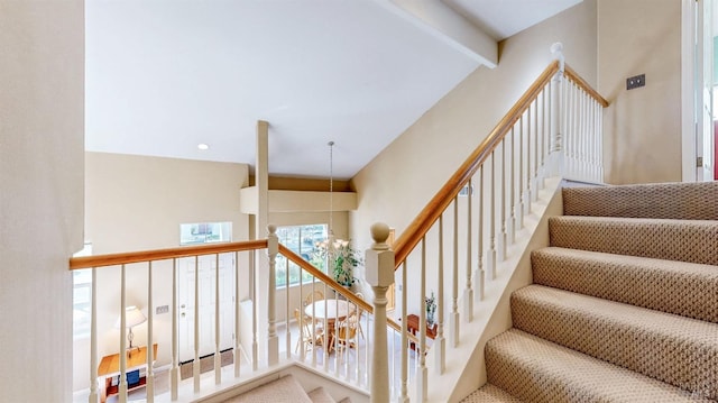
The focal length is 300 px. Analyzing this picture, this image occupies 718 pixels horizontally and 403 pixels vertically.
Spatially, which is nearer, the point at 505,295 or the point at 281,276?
the point at 505,295

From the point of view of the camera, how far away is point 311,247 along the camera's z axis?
7.11 metres

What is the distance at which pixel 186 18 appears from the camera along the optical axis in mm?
2781

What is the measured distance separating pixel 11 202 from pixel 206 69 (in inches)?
128

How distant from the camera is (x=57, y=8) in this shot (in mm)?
1050

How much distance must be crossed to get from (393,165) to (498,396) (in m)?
5.00

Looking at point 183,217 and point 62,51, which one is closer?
point 62,51

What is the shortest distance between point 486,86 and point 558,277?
345 centimetres

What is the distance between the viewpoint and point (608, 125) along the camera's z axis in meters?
2.92

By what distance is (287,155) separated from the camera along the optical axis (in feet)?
18.8

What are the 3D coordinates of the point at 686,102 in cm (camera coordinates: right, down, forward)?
(267, -81, 248)

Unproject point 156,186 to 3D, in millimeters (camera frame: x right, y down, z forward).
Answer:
(-3393, -244, 5086)

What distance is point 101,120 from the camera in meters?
3.97

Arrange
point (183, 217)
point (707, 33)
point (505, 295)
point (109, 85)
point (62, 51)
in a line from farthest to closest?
point (183, 217)
point (109, 85)
point (707, 33)
point (505, 295)
point (62, 51)

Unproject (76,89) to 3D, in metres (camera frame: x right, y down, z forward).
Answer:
(-1.24, -0.49, 1.34)

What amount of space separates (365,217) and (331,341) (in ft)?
8.87

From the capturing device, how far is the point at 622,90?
2.85m

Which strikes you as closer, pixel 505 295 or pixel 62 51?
pixel 62 51

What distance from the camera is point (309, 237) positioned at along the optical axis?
23.3 feet

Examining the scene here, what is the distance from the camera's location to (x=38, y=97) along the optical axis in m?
0.88

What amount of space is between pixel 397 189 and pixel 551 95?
3884mm

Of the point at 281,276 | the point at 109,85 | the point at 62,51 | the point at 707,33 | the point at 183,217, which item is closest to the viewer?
the point at 62,51

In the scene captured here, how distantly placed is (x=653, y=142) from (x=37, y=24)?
3.93 m
